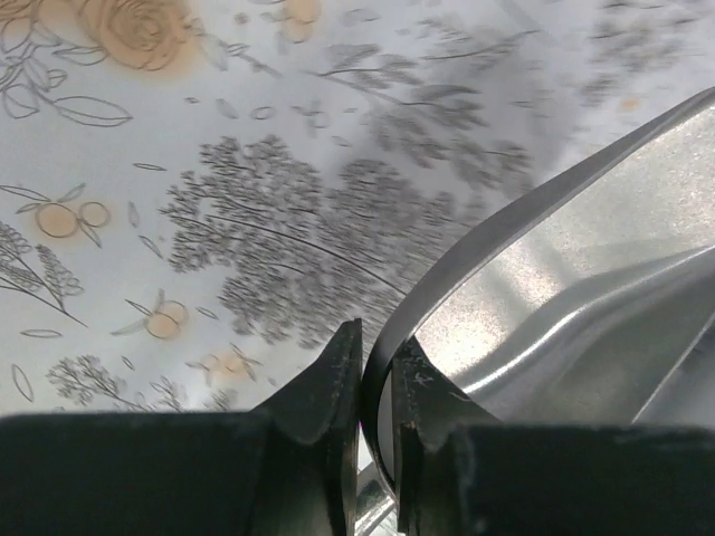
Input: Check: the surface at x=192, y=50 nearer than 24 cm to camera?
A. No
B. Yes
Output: B. Yes
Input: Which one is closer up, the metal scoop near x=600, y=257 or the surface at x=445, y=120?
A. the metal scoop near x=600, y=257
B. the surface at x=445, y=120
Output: A. the metal scoop near x=600, y=257
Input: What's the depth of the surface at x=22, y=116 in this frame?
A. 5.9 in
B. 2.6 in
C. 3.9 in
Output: A. 5.9 in
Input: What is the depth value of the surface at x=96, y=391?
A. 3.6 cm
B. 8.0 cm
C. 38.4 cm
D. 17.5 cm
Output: D. 17.5 cm
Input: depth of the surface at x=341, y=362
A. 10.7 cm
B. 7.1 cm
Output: A. 10.7 cm
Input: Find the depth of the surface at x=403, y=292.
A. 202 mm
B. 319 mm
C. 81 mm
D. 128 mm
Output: A. 202 mm
